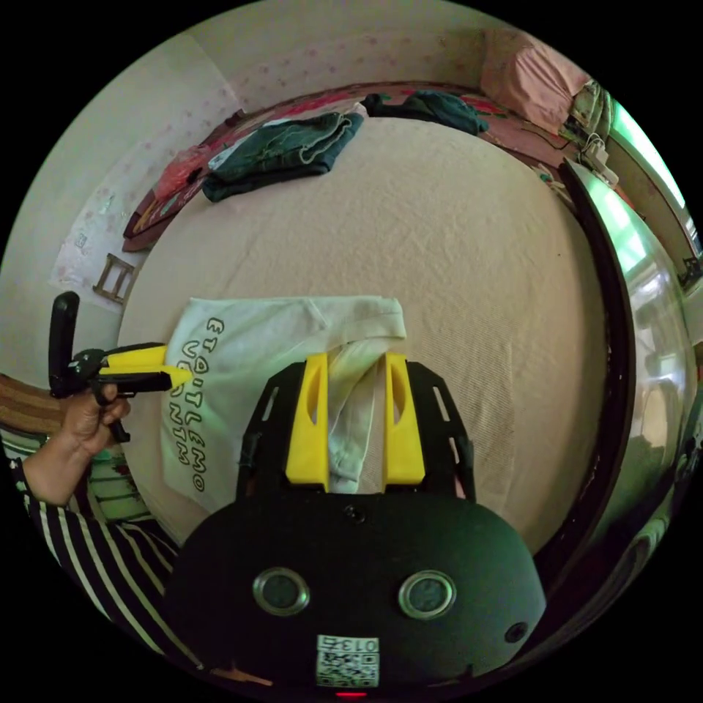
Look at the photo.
The depth of the spot at (x=348, y=304) is 16.1 cm.
In this image, the spot at (x=211, y=283) is behind the spot at (x=346, y=444) by roughly 8.1 cm.
Checking the spot at (x=438, y=441) against the spot at (x=223, y=288), the farther from the camera turns out to be the spot at (x=223, y=288).
The image puts the spot at (x=182, y=247) at a depth of 27.3 cm.
The depth at the spot at (x=247, y=272) is 20.6 cm.
The direct distance between the spot at (x=438, y=441) and the spot at (x=223, y=288) works out to 26.1 cm.
The real-world distance between the spot at (x=346, y=444) and the spot at (x=348, y=304) is approximately 10.7 cm.
